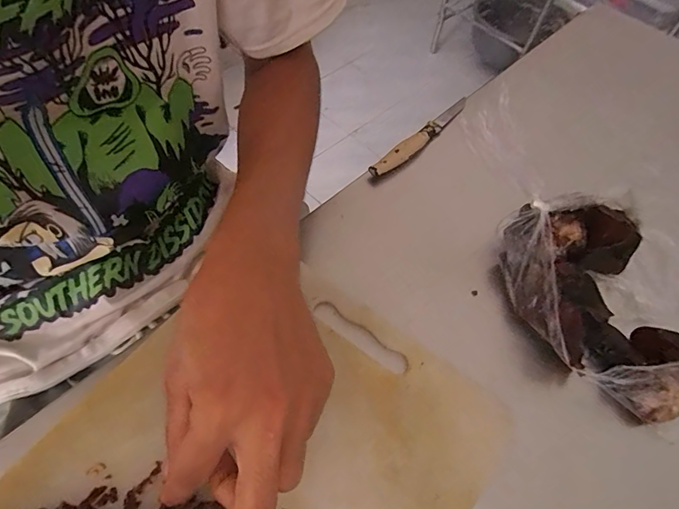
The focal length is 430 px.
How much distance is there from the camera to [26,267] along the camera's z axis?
324mm

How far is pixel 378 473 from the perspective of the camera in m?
0.260

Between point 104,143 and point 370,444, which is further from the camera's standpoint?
point 104,143

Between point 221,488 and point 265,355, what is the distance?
7.5cm

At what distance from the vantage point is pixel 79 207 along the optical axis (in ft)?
1.002

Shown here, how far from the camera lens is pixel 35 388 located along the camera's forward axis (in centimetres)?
35.8

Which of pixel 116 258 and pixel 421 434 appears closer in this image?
pixel 421 434

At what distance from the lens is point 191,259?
1.304 feet

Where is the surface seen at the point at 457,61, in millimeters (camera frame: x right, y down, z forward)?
(460, -752, 1673)

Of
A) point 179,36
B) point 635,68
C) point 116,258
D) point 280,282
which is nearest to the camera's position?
point 280,282

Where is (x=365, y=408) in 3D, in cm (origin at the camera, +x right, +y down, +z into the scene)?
(1.7, 10.2, 28.1)

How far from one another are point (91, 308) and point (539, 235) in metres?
0.374

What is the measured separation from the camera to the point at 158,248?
0.398 metres

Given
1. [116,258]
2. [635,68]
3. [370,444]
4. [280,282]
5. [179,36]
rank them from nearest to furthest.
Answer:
[280,282] → [370,444] → [179,36] → [116,258] → [635,68]

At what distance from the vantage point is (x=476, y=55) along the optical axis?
5.188 feet

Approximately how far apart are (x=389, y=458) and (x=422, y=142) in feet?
0.939

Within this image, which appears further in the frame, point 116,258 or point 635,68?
point 635,68

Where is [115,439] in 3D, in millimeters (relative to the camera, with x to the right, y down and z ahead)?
(-139, 114, 260)

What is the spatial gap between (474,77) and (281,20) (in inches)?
58.19

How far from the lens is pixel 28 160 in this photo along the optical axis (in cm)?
27.2

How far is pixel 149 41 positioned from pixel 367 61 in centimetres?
190.8

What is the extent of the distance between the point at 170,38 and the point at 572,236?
32.5cm

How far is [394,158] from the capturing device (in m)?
0.401
